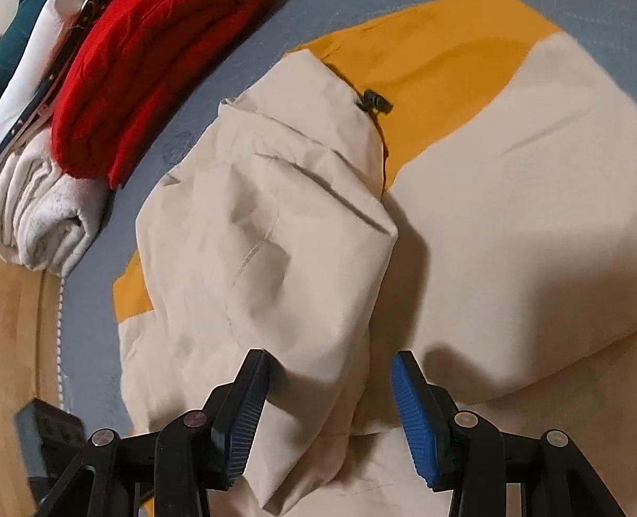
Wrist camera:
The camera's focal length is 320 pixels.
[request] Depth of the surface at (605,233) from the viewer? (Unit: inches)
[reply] Around 4.0 in.
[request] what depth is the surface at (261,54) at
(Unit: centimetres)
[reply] Around 38.2 cm.
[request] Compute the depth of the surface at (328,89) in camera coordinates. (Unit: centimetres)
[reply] Around 20.8 cm.
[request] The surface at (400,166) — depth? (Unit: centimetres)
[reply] Around 18.1 cm.
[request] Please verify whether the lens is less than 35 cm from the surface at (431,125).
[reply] Yes.
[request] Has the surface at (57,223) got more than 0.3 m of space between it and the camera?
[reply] Yes.
